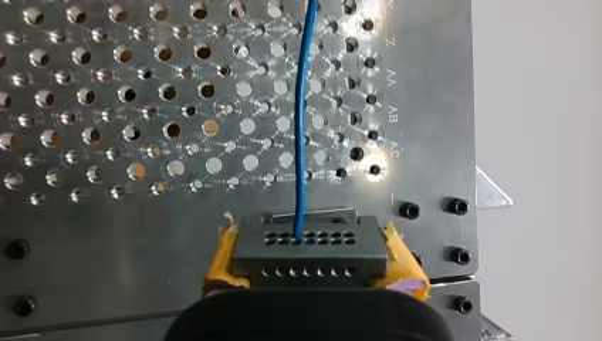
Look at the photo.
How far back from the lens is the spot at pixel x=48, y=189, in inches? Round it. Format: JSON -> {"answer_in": 9}
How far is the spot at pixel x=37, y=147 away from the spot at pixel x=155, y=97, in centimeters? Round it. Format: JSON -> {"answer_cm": 6}
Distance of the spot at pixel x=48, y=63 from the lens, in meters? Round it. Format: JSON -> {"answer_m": 0.22}
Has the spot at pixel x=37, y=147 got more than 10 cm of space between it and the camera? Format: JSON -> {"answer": true}
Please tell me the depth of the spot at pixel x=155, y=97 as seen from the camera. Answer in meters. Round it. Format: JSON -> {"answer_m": 0.22}
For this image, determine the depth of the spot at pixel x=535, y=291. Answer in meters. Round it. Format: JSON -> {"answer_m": 0.31}
